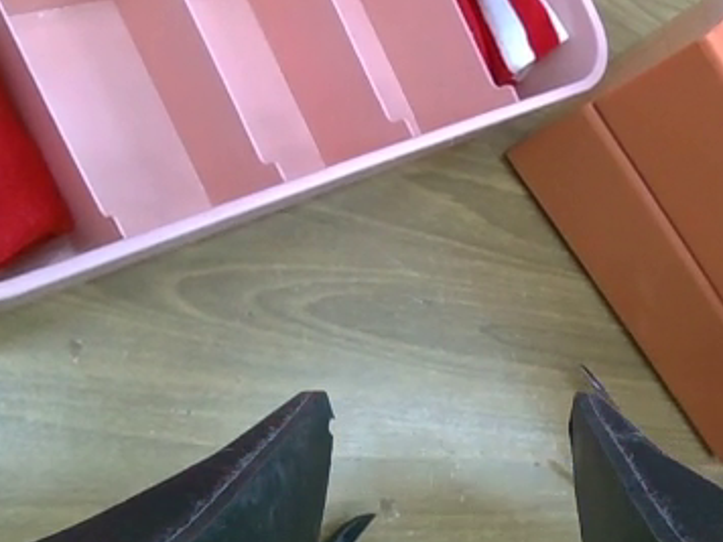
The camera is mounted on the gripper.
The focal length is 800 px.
* **closest to lens, point (661,445) or point (51,74):** Point (51,74)
* **sensor-to-point (110,47) distance:** 14.1 inches
* **lens-to-point (285,84) distance:** 15.3 inches
* **range to point (390,299):** 15.4 inches
* **point (206,262) depth value:** 14.1 inches
* **lens-to-point (254,360) distance:** 14.0 inches
* **3D distance between point (390,299) and point (206,262):** 3.5 inches
